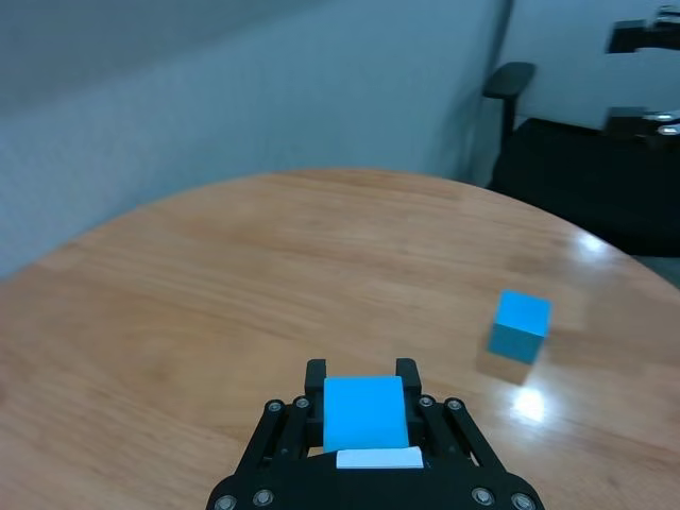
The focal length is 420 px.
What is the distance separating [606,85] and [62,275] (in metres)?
1.188

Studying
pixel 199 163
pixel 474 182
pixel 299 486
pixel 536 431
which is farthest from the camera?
pixel 474 182

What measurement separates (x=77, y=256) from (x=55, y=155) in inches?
3.53

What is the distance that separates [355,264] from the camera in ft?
1.119

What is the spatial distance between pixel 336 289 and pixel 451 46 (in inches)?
31.68

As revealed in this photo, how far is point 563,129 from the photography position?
1107mm

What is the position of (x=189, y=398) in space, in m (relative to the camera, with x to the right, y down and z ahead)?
(-0.092, 0.089, 0.263)

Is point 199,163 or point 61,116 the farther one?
point 199,163

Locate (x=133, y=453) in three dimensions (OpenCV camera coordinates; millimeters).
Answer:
(-117, 113, 240)

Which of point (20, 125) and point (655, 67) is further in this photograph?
point (655, 67)

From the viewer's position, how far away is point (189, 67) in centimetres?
43.1

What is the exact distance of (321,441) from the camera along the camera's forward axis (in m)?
0.139

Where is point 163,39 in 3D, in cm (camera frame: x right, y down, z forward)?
(-16.6, -21.1, 39.8)

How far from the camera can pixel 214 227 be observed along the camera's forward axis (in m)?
0.392

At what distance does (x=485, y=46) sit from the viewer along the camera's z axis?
1.067 m

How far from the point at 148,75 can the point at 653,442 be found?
0.480 metres

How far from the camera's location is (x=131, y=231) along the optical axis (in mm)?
398

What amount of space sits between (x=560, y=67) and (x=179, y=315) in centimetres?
111.6

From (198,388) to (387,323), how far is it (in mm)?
133

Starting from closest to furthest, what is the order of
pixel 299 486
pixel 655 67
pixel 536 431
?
1. pixel 299 486
2. pixel 536 431
3. pixel 655 67

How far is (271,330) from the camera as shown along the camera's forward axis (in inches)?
11.73

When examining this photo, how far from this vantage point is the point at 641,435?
225 millimetres

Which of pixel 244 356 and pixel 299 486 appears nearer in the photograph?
pixel 299 486
